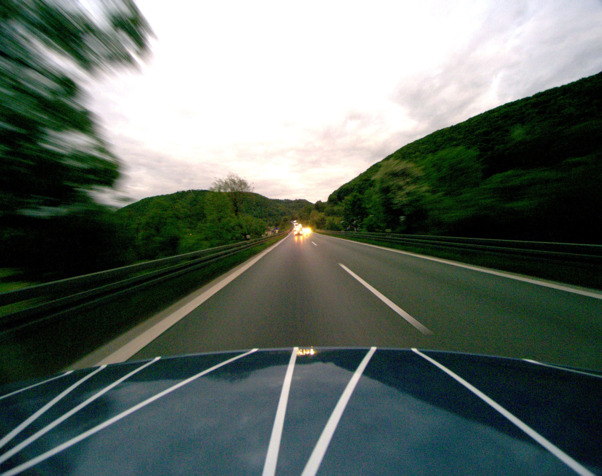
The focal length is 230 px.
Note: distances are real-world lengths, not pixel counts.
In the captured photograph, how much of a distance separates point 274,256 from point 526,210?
43.1 ft

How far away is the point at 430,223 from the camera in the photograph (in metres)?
16.3

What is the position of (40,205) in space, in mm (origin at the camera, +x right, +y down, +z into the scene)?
(-8856, -1093, 7596)

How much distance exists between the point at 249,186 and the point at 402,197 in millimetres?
29712

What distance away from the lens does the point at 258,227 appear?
6340 cm

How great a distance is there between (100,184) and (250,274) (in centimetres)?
900

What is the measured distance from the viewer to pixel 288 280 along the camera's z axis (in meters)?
7.52

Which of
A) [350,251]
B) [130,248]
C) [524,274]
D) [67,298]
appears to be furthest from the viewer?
[350,251]

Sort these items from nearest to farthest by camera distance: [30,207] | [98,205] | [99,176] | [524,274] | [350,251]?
1. [524,274]
2. [30,207]
3. [98,205]
4. [99,176]
5. [350,251]

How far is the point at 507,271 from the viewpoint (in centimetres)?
724

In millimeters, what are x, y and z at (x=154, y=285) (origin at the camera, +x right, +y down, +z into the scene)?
(-3562, 1146, 5547)

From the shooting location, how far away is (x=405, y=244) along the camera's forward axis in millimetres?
14162

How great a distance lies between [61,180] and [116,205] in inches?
93.9

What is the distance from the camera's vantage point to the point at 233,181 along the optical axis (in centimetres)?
4385

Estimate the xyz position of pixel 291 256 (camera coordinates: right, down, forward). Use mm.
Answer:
(-612, 1164, 14068)

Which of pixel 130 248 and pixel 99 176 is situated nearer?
pixel 99 176

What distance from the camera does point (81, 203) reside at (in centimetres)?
890

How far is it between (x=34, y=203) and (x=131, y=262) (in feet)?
14.4

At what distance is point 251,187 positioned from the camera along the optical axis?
144 feet

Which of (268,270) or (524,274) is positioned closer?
(524,274)

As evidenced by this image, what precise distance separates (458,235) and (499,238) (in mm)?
1910

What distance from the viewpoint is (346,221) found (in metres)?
51.4

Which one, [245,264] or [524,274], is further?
[245,264]
